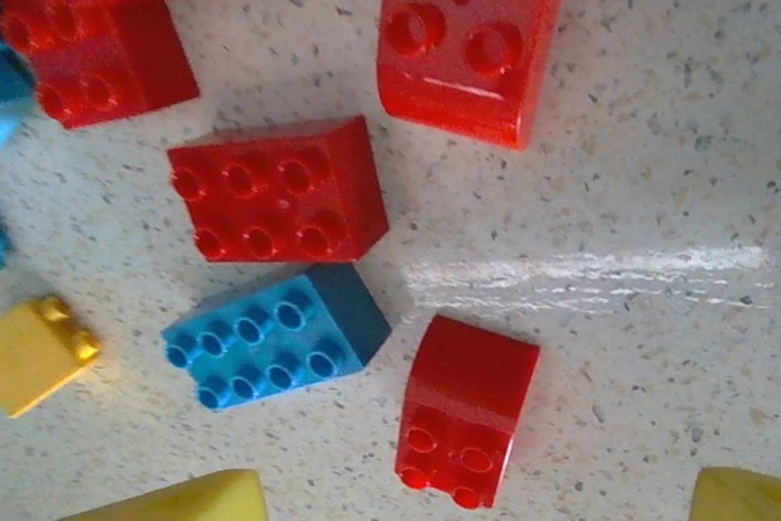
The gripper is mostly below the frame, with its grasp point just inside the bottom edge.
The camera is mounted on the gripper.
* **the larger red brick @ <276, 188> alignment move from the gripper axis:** 47 millimeters to the left and 29 millimeters up
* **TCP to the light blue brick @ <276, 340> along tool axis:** 74 millimeters
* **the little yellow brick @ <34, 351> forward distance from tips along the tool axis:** 108 millimeters
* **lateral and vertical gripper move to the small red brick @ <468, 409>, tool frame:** 2 millimeters to the left and 29 millimeters down
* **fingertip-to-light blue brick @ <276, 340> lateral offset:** 56 millimeters to the left
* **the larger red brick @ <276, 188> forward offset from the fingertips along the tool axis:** 68 millimeters
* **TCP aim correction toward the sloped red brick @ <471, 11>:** 1 millimeter to the left, 68 millimeters up
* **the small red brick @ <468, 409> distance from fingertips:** 65 millimeters
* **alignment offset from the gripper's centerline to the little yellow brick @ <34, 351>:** 156 millimeters to the left and 44 millimeters down
